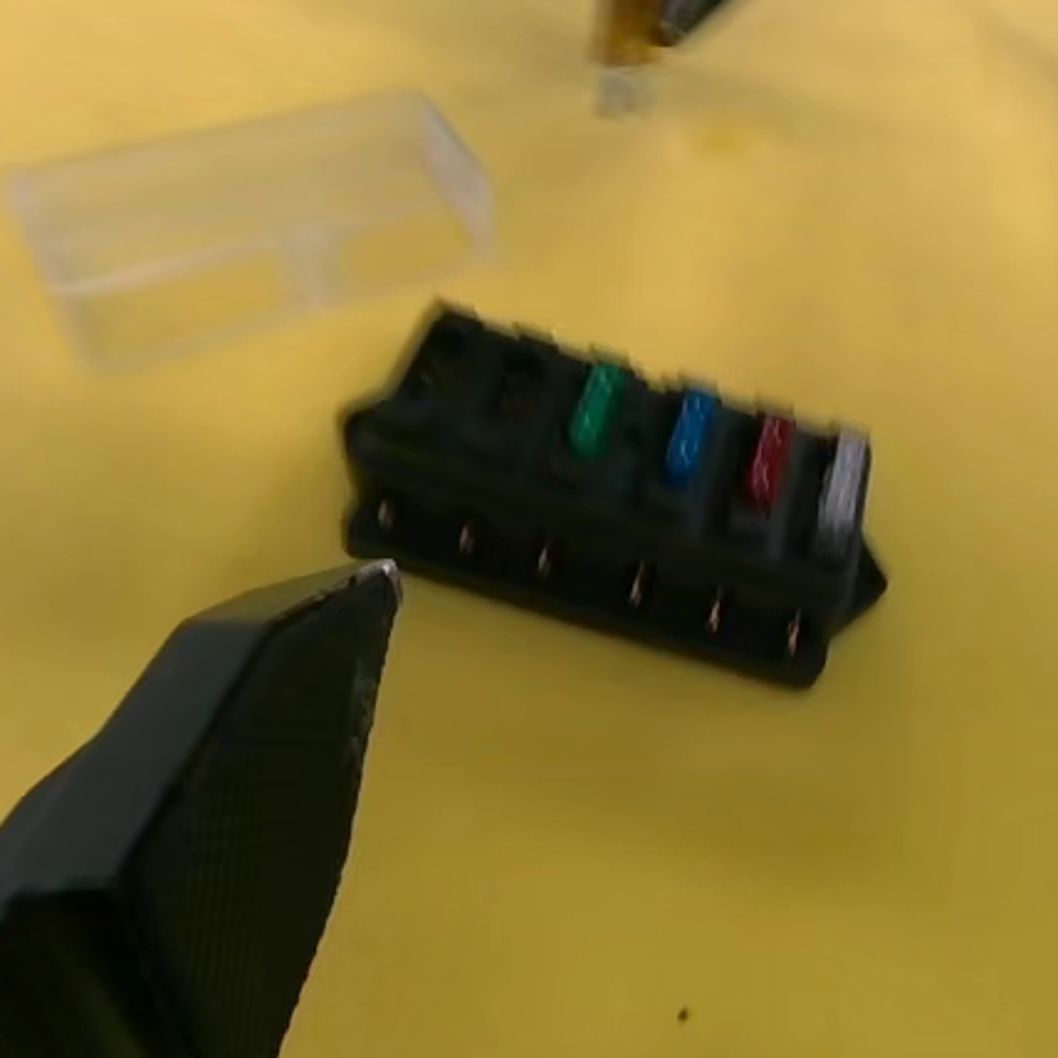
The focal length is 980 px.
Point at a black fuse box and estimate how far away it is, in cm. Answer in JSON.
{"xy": [671, 517], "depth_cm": 16.0}
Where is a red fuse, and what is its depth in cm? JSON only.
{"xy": [765, 475], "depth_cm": 16.5}
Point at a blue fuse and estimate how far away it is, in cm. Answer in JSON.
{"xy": [698, 406], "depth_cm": 17.0}
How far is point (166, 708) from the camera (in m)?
0.065
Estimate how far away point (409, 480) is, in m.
0.163
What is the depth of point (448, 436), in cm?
16.1
